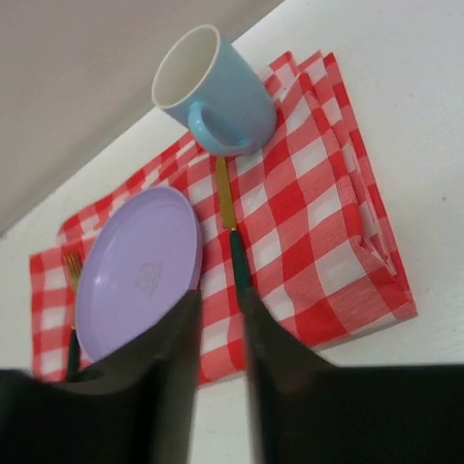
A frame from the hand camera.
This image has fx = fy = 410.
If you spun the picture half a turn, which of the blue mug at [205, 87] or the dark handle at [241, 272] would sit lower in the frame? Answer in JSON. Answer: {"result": "the blue mug"}
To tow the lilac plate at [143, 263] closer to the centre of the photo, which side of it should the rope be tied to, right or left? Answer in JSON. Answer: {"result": "right"}
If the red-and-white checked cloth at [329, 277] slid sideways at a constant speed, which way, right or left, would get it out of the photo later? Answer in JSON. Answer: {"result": "left"}
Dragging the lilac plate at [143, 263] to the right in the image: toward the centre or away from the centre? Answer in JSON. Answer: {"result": "toward the centre"}
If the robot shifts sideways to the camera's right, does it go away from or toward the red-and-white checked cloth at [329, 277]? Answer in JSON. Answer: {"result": "toward"}
